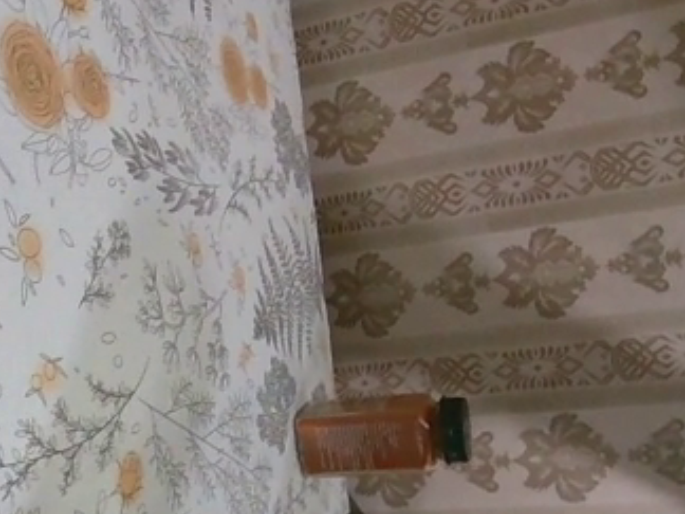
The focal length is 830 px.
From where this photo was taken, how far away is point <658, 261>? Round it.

63 cm

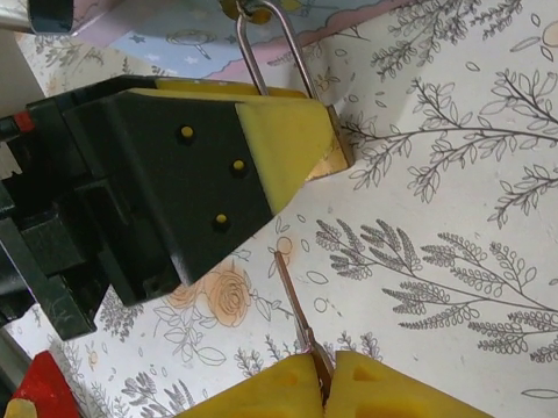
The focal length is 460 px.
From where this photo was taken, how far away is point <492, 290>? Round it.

14 cm

